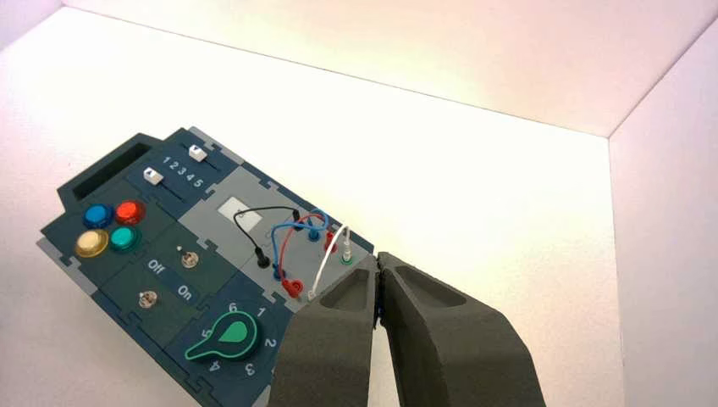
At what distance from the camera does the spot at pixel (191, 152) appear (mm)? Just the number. 435
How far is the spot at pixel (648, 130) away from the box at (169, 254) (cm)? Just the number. 62.9
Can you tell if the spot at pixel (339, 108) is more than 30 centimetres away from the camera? yes
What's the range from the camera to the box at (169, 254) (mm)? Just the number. 376
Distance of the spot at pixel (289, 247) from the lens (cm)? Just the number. 38.5
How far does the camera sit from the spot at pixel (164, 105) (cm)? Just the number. 61.2
